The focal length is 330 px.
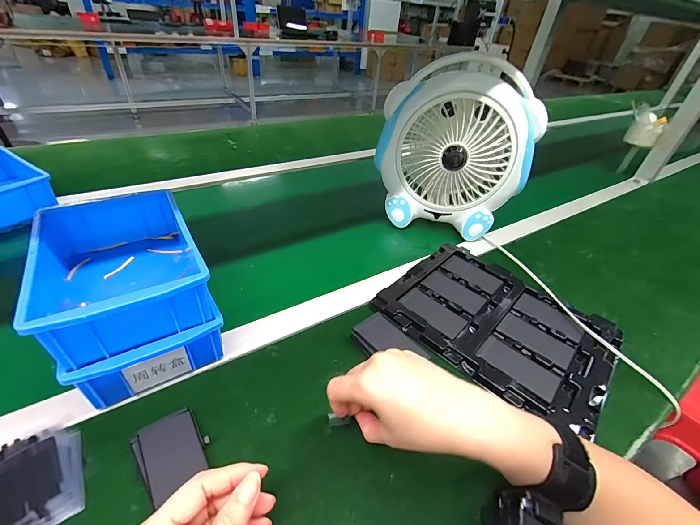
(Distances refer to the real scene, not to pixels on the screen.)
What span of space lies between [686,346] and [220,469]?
1.923 ft

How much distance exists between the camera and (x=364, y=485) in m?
0.282

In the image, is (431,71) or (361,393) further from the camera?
(431,71)

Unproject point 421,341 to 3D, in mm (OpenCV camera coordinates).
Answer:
(88, 97, 406)

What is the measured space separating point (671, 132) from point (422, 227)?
3.429ft

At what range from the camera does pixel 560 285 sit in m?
0.551

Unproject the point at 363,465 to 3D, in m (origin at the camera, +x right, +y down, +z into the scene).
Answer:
(0.012, 0.181, 0.293)

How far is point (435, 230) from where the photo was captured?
0.632 m

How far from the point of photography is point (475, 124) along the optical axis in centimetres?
52.2

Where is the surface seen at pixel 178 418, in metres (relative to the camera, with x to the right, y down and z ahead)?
(-0.160, 0.146, 0.307)

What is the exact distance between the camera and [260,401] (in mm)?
335

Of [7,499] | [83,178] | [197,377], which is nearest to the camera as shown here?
[7,499]

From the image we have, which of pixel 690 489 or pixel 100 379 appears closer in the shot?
pixel 100 379

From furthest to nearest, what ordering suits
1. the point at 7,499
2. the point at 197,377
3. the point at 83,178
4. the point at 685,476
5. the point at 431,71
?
1. the point at 685,476
2. the point at 83,178
3. the point at 431,71
4. the point at 197,377
5. the point at 7,499

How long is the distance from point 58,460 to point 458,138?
1.998ft

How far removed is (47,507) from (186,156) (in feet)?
2.373

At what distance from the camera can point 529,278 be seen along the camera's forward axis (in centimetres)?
52.8

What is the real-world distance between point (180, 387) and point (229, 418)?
0.066 metres

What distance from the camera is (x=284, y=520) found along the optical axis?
0.259 meters

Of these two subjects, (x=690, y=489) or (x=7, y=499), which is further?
(x=690, y=489)

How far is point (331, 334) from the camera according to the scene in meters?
0.410

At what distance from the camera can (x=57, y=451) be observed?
27.8 centimetres

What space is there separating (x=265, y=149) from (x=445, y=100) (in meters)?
0.513
